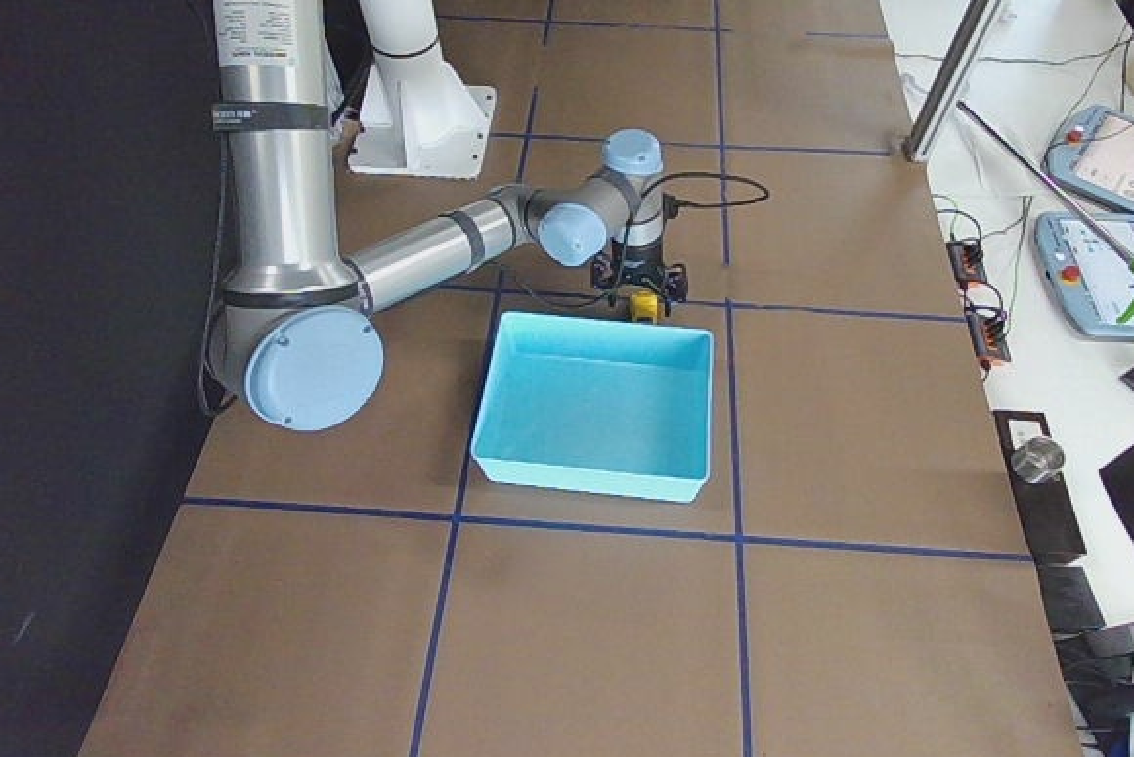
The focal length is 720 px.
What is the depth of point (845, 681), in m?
0.905
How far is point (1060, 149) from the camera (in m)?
1.568
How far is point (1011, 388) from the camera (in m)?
1.264
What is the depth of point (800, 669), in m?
0.912
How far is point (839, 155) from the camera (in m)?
1.446
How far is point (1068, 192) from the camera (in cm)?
149.2
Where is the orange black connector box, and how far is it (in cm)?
(966, 257), 138.2 cm
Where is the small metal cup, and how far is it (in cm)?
(1039, 458), 109.1 cm
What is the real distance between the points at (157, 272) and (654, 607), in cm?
87.4
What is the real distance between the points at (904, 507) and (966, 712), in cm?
25.9
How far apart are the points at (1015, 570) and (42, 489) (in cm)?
126.2
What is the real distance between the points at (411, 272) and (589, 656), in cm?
53.2
